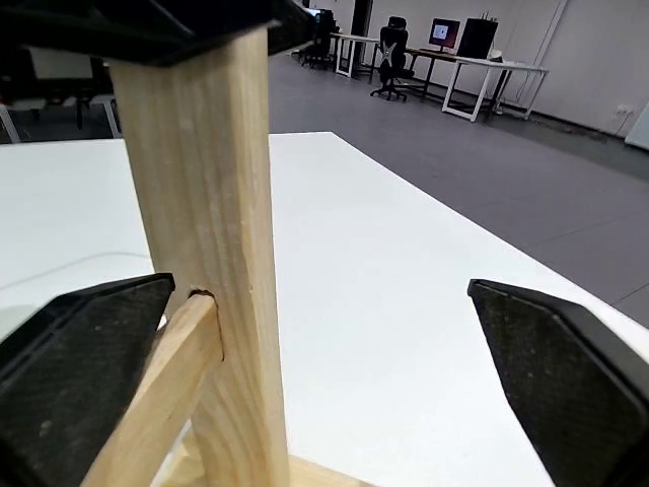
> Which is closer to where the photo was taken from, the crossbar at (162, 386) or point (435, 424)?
crossbar at (162, 386)
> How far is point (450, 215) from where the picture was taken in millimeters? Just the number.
464
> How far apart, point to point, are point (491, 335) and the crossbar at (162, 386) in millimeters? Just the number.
93
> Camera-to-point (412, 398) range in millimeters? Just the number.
223
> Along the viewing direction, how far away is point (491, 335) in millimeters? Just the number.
87
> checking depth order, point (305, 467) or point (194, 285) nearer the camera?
point (194, 285)
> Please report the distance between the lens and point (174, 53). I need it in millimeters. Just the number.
63
